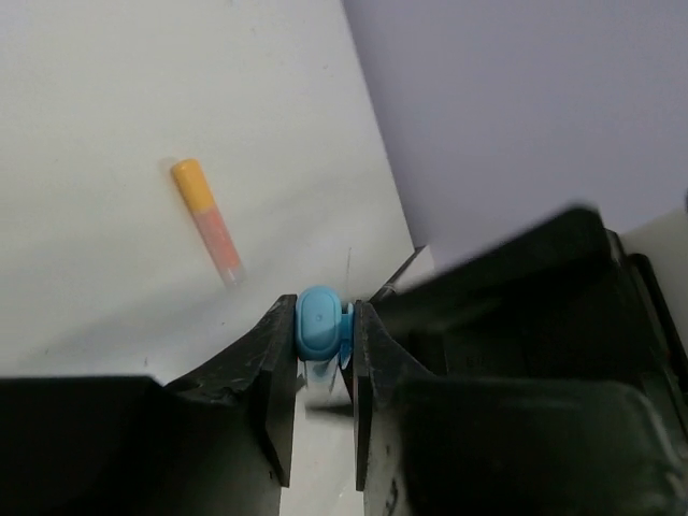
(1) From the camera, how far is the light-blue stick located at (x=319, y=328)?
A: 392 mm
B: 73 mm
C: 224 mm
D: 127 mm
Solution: D
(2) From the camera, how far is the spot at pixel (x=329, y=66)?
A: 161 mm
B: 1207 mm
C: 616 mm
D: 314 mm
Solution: C
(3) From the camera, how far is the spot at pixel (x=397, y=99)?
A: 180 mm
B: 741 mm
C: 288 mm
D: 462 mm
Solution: B
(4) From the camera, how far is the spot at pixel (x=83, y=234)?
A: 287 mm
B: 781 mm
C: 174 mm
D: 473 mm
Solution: A
